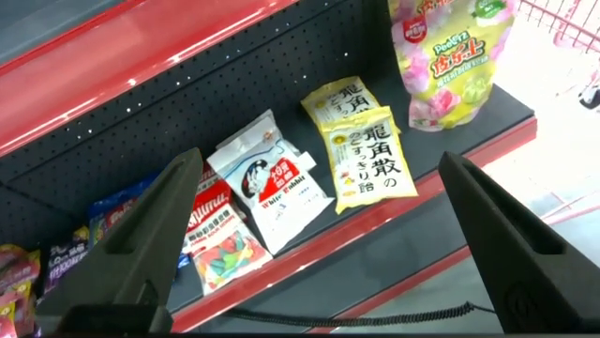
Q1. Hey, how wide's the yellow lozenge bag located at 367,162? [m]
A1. Maybe 0.125 m.

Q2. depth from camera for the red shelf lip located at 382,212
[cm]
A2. Roughly 52.6 cm from the viewpoint.

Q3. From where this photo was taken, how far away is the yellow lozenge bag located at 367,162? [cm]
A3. I'd say 53.1 cm.

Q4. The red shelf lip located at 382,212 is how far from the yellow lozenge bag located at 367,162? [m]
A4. I get 0.087 m.

